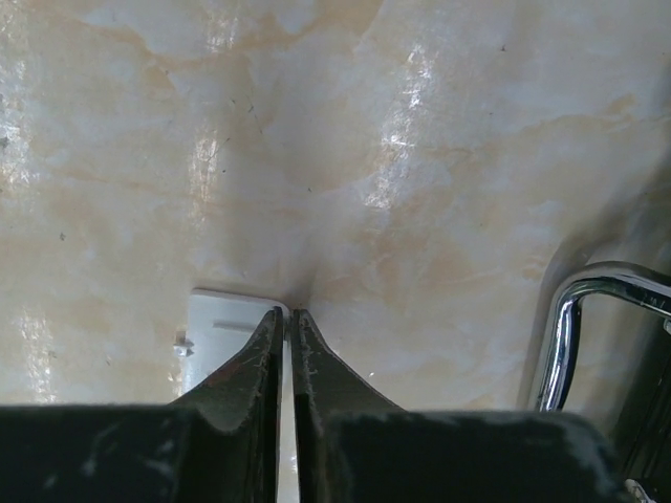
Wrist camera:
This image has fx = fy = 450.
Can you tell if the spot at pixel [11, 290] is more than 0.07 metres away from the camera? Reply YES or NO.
YES
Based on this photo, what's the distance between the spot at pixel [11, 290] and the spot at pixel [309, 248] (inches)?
3.9
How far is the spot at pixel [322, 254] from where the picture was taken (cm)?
14.1
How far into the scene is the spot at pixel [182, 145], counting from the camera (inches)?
4.8
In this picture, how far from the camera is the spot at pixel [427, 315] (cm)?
15.6
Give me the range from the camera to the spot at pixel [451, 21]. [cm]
11.4
